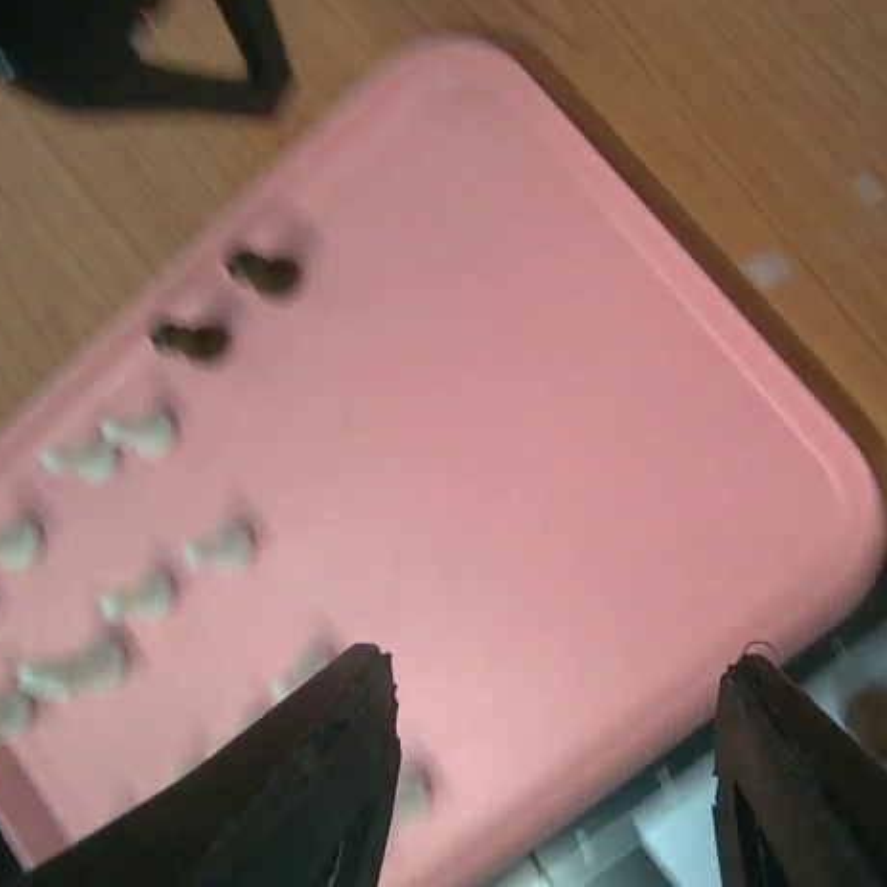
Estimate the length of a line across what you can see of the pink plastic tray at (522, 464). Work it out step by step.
Real size ≈ 22.3 cm
Edge pixels: (134, 307), (577, 809)
Apparent size = √((577 - 134)² + (809 - 307)²) = 670 px
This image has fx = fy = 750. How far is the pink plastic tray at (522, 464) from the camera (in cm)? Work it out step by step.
Distance from the camera = focal length × real size / apparent size = 750 × 22.3 / 670 = 25.0 cm
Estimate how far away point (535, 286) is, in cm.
24.5
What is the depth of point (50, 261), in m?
0.28
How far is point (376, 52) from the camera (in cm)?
26.2
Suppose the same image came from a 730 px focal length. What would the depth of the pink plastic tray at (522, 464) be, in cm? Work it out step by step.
Distance from the camera = focal length × real size / apparent size = 730 × 22.3 / 670 = 24.3 cm
